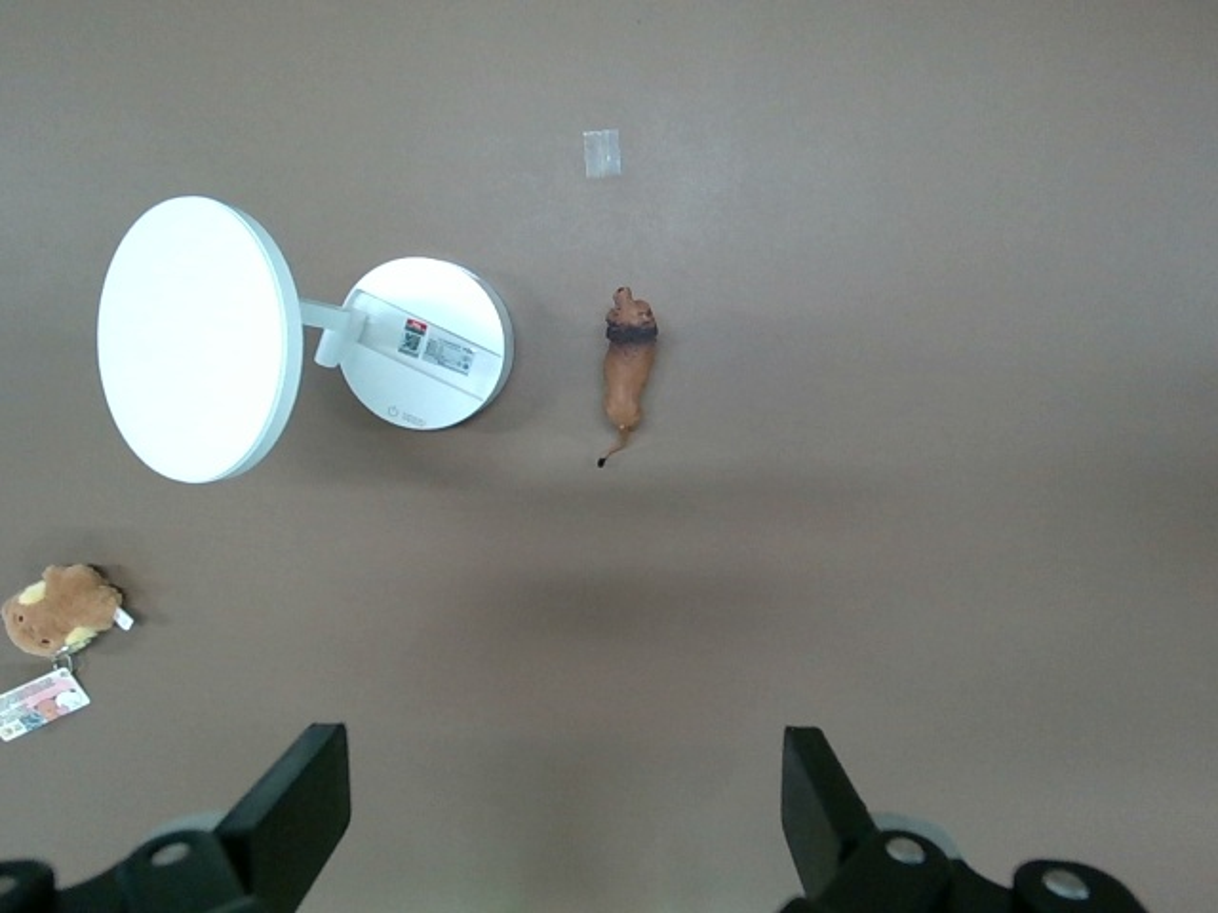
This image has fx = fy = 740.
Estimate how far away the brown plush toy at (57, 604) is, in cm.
55.5
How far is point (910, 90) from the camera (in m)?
0.49
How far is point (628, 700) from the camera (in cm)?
58.4
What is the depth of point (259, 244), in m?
0.28
